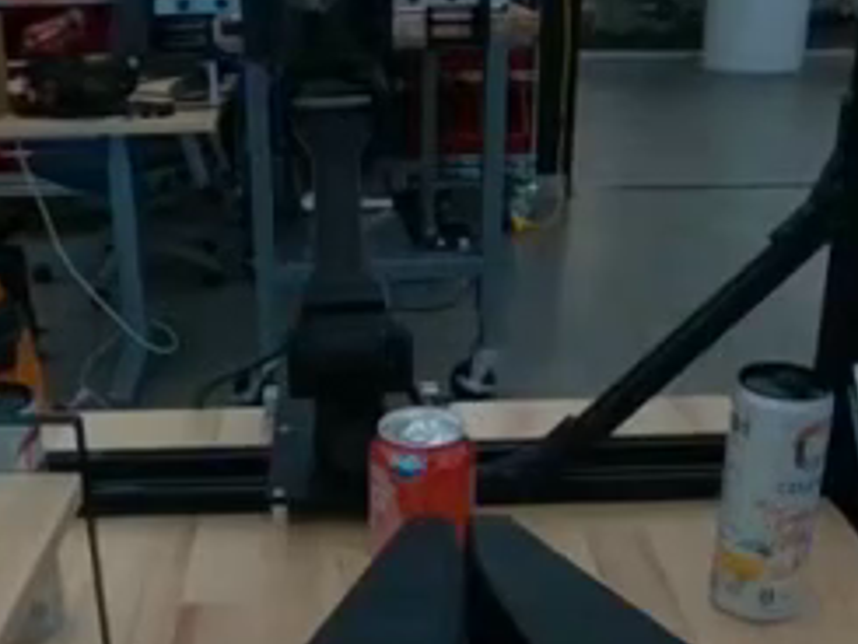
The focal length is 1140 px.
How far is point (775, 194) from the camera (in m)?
4.70
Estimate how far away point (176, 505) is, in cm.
85.4
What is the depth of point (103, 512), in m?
0.85
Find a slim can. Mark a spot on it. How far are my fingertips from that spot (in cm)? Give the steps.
Where the fingertips would meet: pixel (483, 581), depth ≈ 11.0 cm
Slim can: pixel (779, 407), depth ≈ 65.5 cm
Ahead = object depth − fingertip depth = 65.5 − 11.0 = 54.5 cm
Right of the fingertips ≈ 22.2 cm
Down from the fingertips ≈ -0.5 cm
Distance = √(ahead² + right² + down²) = √(54.5² + 22.2² + (-0.5)²) = 58.9 cm
